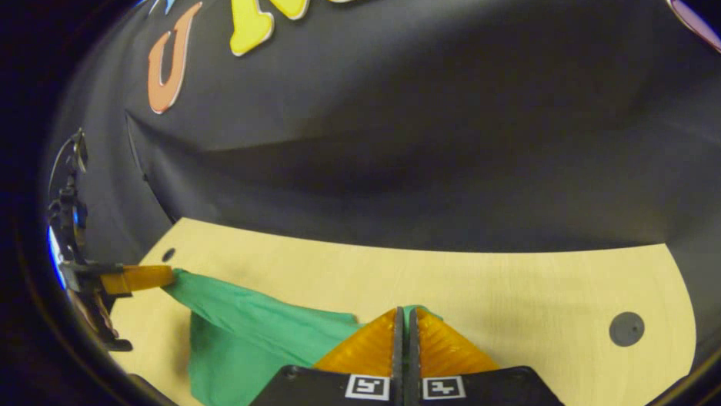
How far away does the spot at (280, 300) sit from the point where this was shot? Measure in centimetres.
29.0 centimetres
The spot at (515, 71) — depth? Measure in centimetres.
15.0 centimetres
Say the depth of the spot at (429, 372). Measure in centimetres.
6.9 centimetres
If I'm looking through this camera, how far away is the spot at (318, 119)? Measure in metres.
0.279 metres
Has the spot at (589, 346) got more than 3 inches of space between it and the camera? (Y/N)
Y
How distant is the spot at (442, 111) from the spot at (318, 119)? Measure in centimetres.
14.6 centimetres
